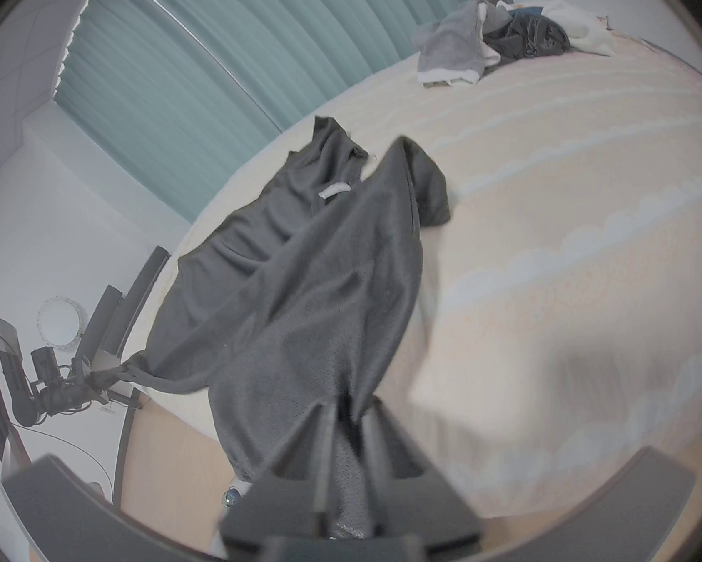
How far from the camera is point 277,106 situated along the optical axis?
1269 millimetres

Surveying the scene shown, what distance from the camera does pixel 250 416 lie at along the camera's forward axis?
0.142m

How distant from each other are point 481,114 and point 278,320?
28.1cm

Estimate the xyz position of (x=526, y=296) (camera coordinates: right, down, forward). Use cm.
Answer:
(7.5, 0.6, 7.7)

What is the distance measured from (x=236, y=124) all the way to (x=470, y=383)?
2.054m

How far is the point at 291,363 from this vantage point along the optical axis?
14.3cm

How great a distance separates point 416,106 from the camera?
0.257 metres

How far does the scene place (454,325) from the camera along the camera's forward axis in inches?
3.52

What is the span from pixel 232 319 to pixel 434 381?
220 mm

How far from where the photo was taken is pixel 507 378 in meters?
0.067

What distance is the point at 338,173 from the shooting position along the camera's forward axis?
0.825ft

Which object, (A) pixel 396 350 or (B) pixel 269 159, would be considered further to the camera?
(B) pixel 269 159

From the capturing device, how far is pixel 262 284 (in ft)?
0.664

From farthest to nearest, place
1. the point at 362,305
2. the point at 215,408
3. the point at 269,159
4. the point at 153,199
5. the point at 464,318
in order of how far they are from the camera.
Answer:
the point at 153,199
the point at 269,159
the point at 215,408
the point at 362,305
the point at 464,318

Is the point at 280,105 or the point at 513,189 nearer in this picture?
the point at 513,189

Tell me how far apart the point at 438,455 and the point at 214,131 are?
7.208 feet

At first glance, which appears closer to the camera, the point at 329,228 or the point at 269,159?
the point at 329,228

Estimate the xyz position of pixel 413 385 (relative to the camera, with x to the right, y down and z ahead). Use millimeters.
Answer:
(27, 45, 86)

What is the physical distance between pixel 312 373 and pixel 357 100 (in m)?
0.715

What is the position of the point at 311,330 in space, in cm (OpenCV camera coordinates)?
(-2.7, 3.5, 14.5)

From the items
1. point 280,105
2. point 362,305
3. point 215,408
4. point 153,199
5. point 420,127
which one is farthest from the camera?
point 153,199

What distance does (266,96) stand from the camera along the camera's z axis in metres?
1.197

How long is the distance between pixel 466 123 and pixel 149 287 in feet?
8.509
